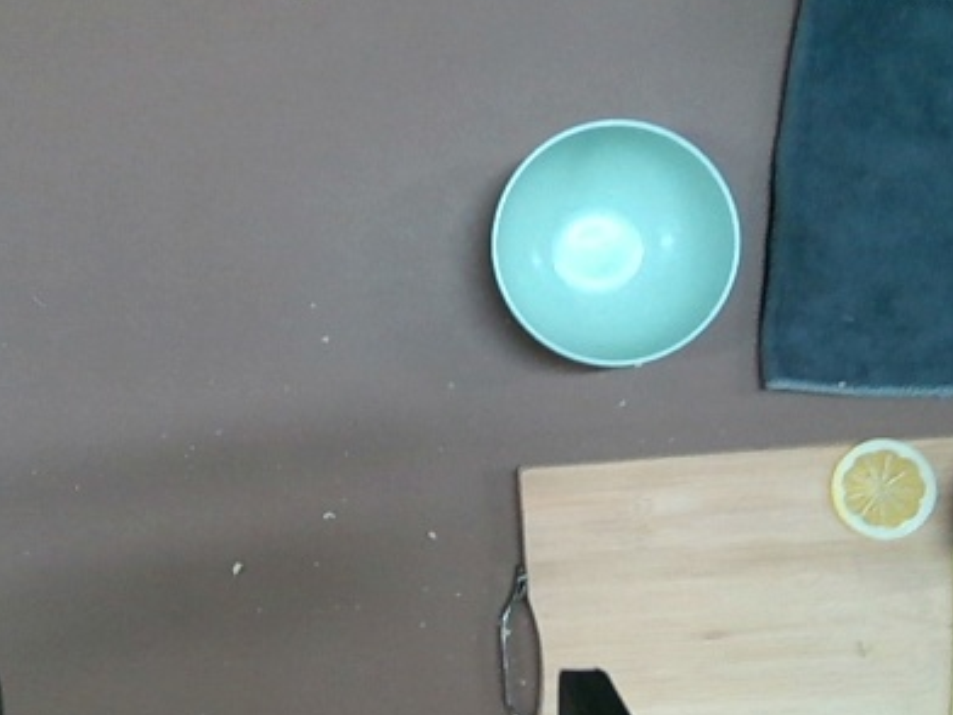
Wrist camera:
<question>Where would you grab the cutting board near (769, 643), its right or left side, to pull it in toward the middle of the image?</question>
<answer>left</answer>
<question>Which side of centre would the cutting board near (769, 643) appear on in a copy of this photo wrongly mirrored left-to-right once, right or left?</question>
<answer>left</answer>
